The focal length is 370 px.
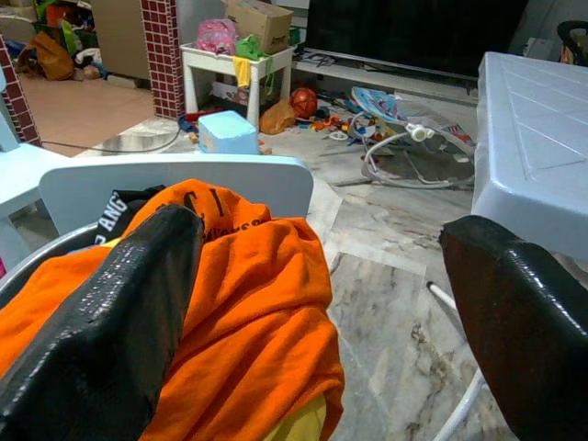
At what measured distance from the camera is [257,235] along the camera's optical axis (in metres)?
0.33

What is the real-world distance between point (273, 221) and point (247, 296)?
0.258ft

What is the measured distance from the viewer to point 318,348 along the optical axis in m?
0.29

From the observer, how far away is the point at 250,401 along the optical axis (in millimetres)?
247

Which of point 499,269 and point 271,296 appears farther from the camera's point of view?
point 271,296

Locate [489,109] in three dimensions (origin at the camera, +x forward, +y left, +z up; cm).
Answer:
(49.4, -25.8, 14.1)

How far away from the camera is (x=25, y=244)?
1.07 metres

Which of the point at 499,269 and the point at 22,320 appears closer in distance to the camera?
the point at 499,269

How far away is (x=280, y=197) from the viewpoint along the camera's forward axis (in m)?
0.56

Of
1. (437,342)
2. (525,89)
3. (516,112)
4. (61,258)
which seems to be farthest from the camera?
(437,342)

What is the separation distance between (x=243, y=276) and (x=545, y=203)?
9.86 inches

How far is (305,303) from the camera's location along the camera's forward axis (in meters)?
0.32

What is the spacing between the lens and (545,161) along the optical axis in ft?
1.20

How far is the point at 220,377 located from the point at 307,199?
1.182ft

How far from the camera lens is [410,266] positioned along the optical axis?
1336 millimetres

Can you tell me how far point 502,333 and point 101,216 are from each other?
1.774 ft

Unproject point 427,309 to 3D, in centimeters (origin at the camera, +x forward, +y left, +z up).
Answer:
(118.4, -42.5, -29.2)

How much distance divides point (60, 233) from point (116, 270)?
0.54 m

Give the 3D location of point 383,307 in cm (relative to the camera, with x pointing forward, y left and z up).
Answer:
(117.5, -28.3, -28.4)

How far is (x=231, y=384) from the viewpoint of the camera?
0.822 ft

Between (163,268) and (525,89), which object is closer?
(163,268)

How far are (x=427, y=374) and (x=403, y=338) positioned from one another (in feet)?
0.38

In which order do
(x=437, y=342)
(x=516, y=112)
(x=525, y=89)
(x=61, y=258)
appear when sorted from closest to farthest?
(x=61, y=258)
(x=516, y=112)
(x=525, y=89)
(x=437, y=342)
